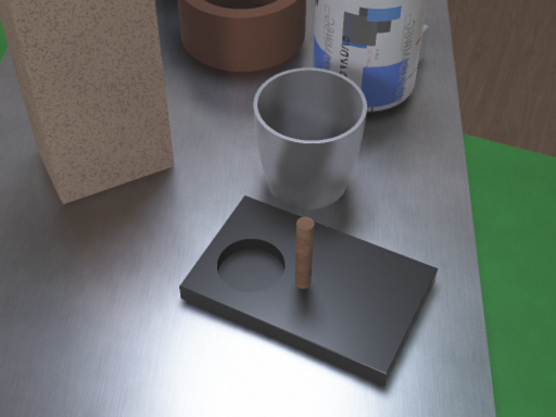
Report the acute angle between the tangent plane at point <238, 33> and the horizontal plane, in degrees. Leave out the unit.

90

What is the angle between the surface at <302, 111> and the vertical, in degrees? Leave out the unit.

7

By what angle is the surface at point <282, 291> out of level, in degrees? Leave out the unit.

0

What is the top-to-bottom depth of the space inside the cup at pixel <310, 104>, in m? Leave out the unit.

0.06

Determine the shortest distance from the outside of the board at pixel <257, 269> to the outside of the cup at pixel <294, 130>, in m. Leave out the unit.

0.01

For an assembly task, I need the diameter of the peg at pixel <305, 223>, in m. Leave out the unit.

0.01

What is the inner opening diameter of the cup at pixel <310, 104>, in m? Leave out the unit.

0.06

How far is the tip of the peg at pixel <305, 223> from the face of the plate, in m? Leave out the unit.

0.05

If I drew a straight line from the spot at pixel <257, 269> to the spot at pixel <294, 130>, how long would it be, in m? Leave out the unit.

0.11

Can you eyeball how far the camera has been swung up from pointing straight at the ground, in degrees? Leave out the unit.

42

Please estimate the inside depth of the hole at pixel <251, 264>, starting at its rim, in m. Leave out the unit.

0.01

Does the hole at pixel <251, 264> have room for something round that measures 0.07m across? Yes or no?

no

